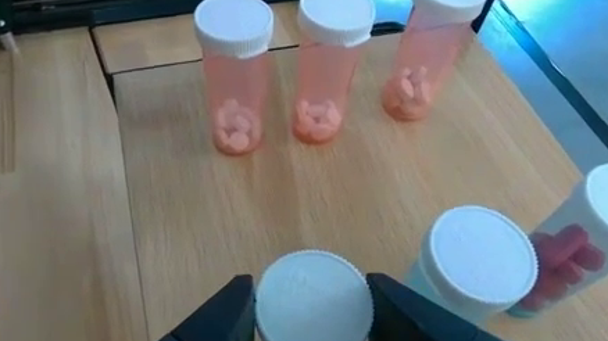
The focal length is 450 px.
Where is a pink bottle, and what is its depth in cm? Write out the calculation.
Position in the image: (232, 15)
Opposite edges: (204, 74), (268, 74)
Size in the image = 268 - 204 = 64 px
Real size ≈ 2.3 cm
Depth = focal length × real size / size in the image = 450 × 2.3 / 64 = 16.2 cm
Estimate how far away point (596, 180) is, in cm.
12.0
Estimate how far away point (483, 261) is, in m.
0.11
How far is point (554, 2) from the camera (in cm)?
200.2
